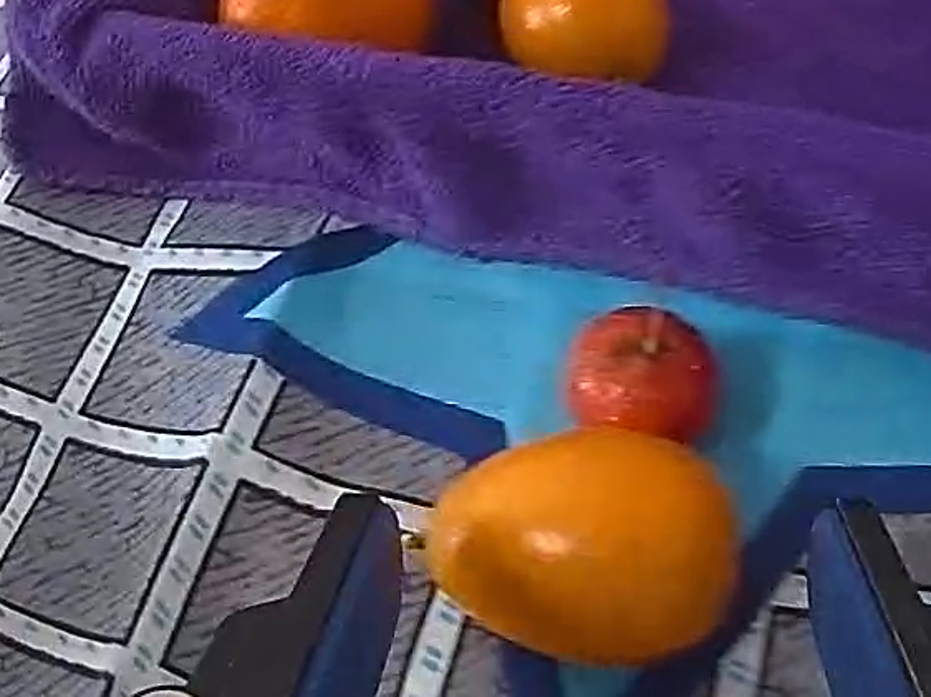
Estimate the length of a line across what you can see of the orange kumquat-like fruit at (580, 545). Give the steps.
True span ≈ 3.0 cm
Edge pixels: (580, 431), (580, 664)
Apparent span = 664 − 431 = 233 px
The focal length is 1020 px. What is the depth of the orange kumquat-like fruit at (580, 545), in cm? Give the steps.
Depth = focal length × true span ÷ apparent span = 1020 × 3.0 ÷ 233 = 13.1 cm
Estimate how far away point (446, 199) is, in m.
0.171
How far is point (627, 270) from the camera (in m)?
0.170
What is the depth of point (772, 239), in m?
0.152
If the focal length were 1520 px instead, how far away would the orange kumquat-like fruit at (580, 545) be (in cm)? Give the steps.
Depth = focal length × true span ÷ apparent span = 1520 × 3.0 ÷ 233 = 19.6 cm
